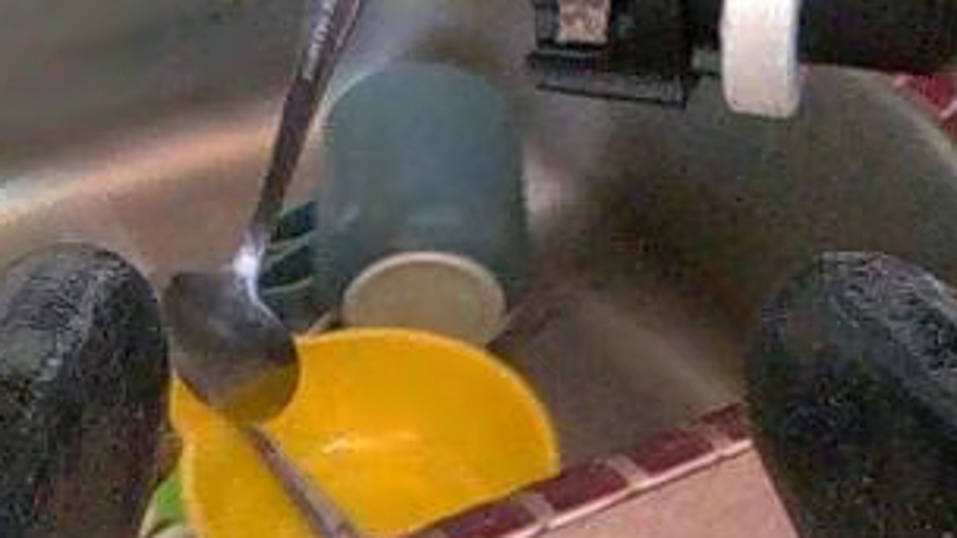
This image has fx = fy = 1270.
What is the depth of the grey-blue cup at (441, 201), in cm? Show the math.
Real size ≈ 7.2 cm
Opposite edges: (323, 191), (523, 208)
Size in the image = √((523 - 323)² + (208 - 191)²) = 201 px
Depth = focal length · real size / size in the image = 1270 · 7.2 / 201 = 45.5 cm
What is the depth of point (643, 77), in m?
0.208
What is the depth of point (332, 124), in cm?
48.8
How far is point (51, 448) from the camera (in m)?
0.075
